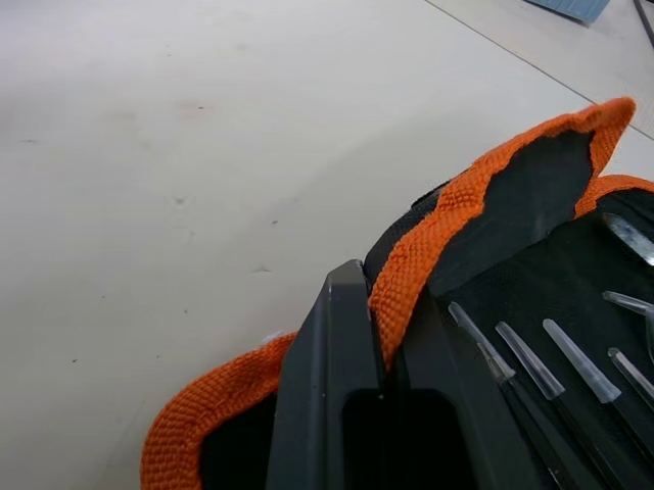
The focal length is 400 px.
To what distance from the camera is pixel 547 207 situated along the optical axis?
5.10 inches

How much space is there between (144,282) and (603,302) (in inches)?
5.52

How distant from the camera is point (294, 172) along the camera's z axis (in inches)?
5.88

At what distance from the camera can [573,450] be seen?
10.3cm

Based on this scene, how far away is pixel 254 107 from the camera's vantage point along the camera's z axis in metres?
0.166

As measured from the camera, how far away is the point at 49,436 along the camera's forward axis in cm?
8.6

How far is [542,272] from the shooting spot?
12.7 centimetres

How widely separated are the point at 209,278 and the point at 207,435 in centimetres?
4.6

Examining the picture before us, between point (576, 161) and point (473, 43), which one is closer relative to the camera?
point (576, 161)

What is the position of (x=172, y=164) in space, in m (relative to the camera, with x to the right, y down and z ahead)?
(-0.052, -0.025, 0.138)

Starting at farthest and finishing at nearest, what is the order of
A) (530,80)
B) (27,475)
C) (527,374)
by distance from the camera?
1. (530,80)
2. (527,374)
3. (27,475)

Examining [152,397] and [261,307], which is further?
[261,307]

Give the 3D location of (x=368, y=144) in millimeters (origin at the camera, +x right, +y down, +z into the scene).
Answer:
(18, -39, 169)

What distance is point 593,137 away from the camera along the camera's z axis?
0.439 ft

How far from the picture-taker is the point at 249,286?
0.386 feet

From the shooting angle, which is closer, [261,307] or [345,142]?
[261,307]

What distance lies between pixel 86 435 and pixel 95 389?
10 millimetres

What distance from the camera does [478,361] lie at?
0.061 meters

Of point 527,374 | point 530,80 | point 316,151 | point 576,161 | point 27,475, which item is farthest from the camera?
point 530,80

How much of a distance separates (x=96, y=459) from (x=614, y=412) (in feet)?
0.427

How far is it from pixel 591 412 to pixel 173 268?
0.123 m

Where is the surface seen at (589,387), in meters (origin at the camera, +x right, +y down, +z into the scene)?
(0.074, 0.042, 0.112)

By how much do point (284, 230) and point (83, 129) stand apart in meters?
0.078
